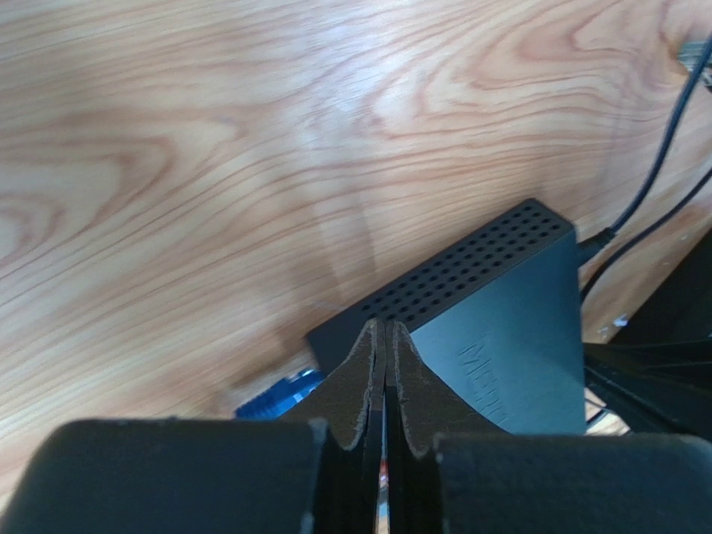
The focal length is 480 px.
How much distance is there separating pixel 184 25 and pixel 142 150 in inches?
1.19

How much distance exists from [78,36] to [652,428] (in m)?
0.241

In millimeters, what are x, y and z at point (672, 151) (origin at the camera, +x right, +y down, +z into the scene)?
(137, -50, 199)

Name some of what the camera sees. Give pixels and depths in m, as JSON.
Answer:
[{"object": "blue plug", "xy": [280, 395], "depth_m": 0.171}]

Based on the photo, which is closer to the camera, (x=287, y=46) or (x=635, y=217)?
(x=287, y=46)

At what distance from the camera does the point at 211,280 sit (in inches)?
5.70

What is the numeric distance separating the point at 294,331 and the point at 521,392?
4.04 inches

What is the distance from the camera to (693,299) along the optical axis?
0.243 metres

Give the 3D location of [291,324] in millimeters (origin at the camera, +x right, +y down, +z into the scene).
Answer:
(-22, 20, 166)

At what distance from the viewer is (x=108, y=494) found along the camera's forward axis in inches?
1.21

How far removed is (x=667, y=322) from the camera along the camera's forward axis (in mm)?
249

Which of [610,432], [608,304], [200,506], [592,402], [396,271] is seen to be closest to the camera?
[200,506]

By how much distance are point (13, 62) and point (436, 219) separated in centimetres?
11.9

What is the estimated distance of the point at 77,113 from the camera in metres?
0.109

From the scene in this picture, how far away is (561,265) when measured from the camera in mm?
173

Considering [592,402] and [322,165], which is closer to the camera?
[322,165]

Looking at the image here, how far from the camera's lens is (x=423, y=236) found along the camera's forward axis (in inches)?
6.63

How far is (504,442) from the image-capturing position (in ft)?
0.103
